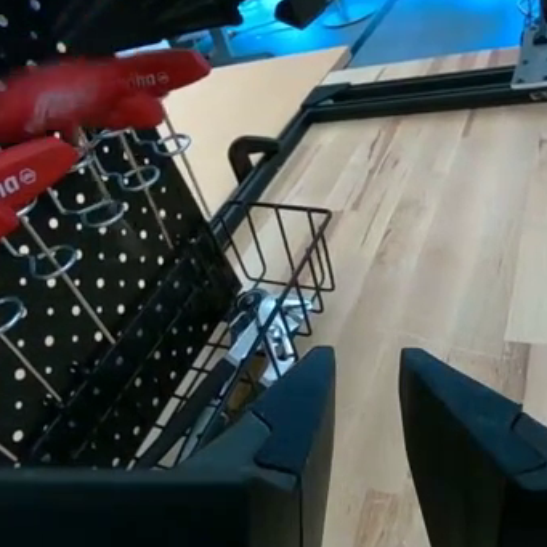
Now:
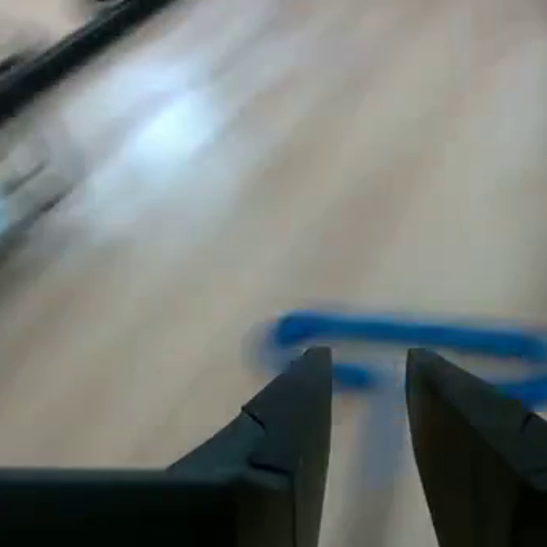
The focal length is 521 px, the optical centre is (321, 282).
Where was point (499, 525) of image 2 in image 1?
on the gripper
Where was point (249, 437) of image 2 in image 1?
on the gripper
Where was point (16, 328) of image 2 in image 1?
[354, 358]
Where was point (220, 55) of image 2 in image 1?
[382, 192]
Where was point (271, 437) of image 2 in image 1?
on the gripper
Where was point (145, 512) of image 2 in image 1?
on the gripper
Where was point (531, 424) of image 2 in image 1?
on the gripper
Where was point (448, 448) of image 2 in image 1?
on the gripper
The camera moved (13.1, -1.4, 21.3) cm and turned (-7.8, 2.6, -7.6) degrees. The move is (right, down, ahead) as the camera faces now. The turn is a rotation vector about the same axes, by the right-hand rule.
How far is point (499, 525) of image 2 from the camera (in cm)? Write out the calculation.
Same point in image 1: it moves with the camera, so can't triangulate
Depth by eye ≈ 6.2 cm
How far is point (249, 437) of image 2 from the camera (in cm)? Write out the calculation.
Same point in image 1: it moves with the camera, so can't triangulate
Depth by eye ≈ 6.7 cm
